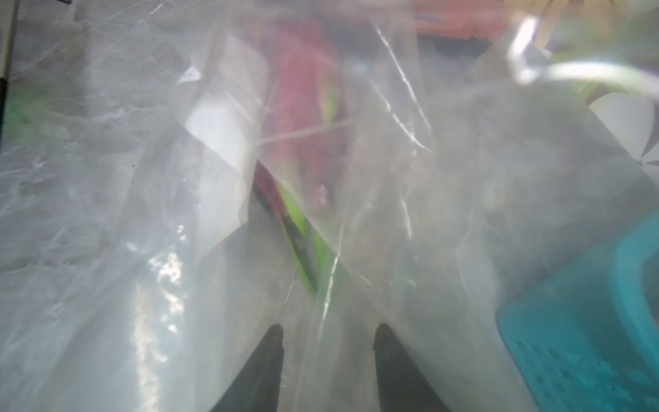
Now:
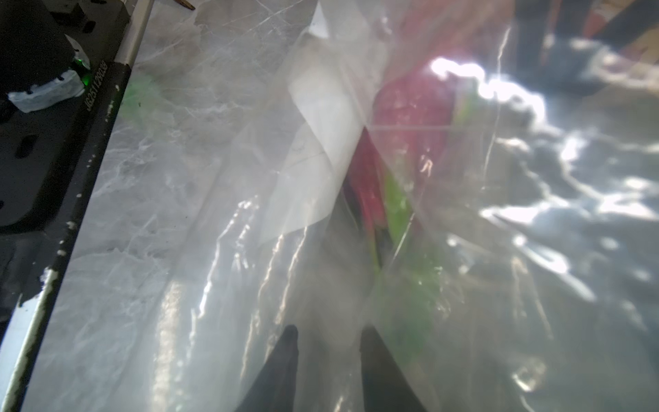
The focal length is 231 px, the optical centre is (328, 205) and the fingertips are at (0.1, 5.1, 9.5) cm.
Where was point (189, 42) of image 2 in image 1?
[71, 44]
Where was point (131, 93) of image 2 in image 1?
[13, 109]
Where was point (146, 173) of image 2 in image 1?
[46, 190]
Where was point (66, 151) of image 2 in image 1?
out of view
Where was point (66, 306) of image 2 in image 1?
out of view
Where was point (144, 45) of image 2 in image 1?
[18, 53]
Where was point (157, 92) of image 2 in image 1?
[43, 105]
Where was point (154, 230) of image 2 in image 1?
[66, 241]
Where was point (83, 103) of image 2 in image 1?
out of view
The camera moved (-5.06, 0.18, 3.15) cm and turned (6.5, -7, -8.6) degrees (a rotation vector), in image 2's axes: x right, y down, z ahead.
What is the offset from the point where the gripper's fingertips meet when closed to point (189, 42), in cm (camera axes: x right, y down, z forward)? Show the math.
Same point in image 1: (71, 44)
Lens distortion: small, but non-square pixels can throw off triangulation
Depth by eye ~ 20.8 cm
Right of the camera ~ -12.6 cm
Down from the camera ~ -13.7 cm
Offset = (right, down, depth) - fingertips = (-12.6, -13.7, 20.8) - (0.1, 5.1, 9.5) = (-12.7, -18.8, 11.3) cm
Would the fingertips close on that exact spot? no
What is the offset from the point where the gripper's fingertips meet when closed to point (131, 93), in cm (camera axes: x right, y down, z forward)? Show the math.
Same point in image 1: (13, 109)
Lens distortion: small, but non-square pixels can throw off triangulation
Depth by eye ~ 17.0 cm
Right of the camera ~ -14.5 cm
Down from the camera ~ -7.7 cm
Offset = (right, down, depth) - fingertips = (-14.5, -7.7, 17.0) - (0.1, 5.1, 9.5) = (-14.6, -12.8, 7.5) cm
Would the fingertips close on that exact spot? no
